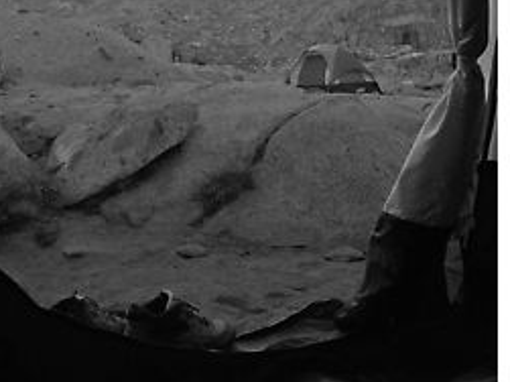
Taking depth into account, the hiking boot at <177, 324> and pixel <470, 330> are 2ft apart.
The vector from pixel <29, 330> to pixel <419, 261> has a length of 3ft.
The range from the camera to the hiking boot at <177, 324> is 10ft.
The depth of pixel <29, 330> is 9ft.
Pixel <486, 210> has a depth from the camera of 10ft.
